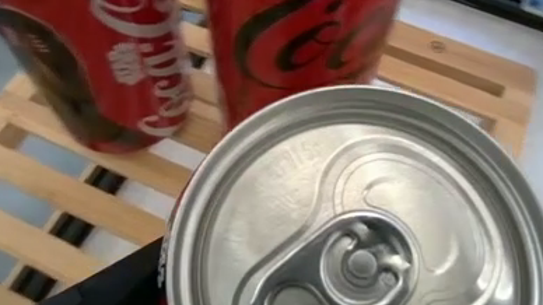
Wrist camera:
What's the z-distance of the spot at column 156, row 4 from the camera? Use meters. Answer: about 0.15 metres
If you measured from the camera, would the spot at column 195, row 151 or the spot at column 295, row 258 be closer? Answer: the spot at column 295, row 258
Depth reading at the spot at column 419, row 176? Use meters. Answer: about 0.08 metres
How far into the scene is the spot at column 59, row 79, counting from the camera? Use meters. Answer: about 0.16 metres
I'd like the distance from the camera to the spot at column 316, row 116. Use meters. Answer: about 0.08 metres
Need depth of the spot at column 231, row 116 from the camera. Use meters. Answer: about 0.18 metres
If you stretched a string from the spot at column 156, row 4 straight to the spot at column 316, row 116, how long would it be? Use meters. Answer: about 0.09 metres
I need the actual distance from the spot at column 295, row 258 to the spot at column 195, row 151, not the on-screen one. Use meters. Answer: about 0.16 metres
